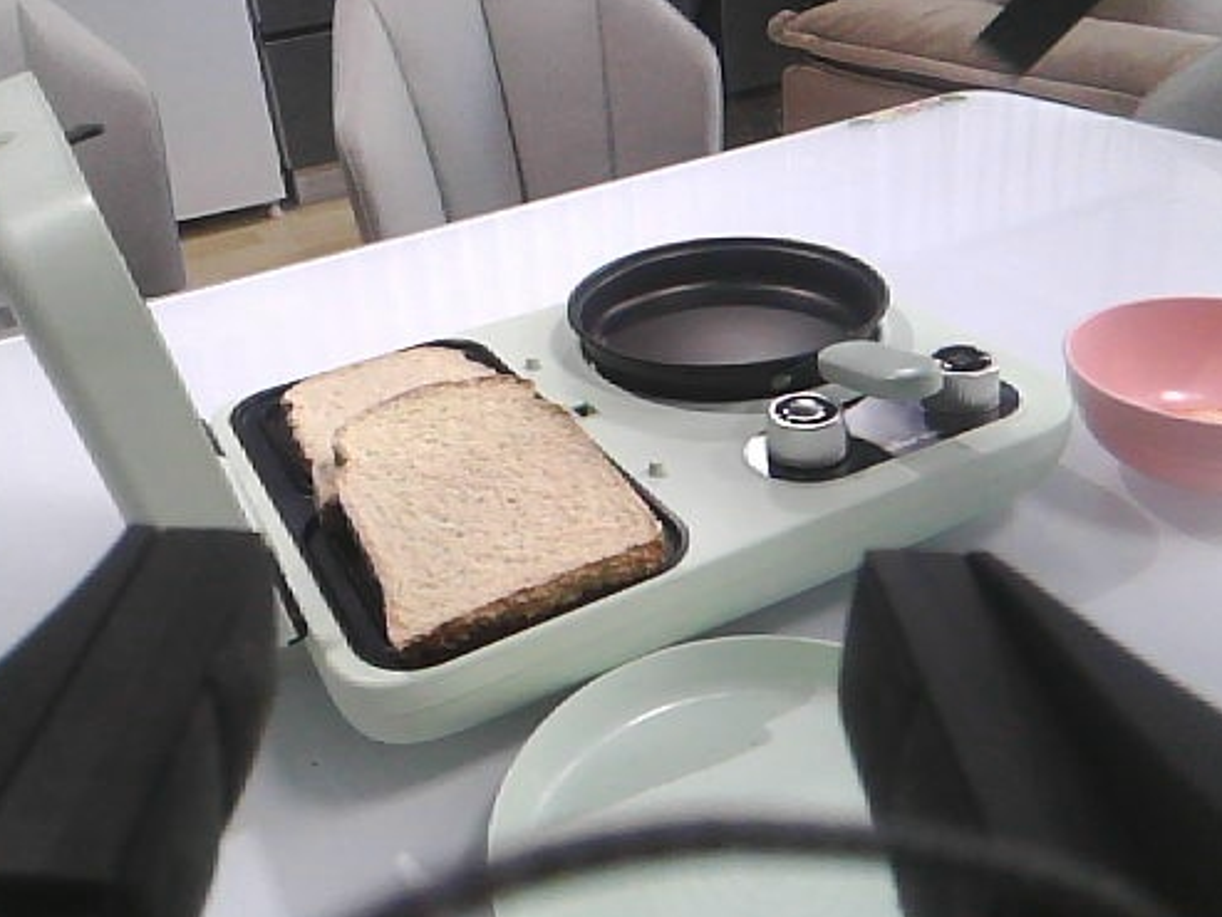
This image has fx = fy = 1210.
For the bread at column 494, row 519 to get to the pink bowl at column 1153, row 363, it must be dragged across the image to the right.
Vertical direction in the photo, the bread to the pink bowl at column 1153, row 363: up.
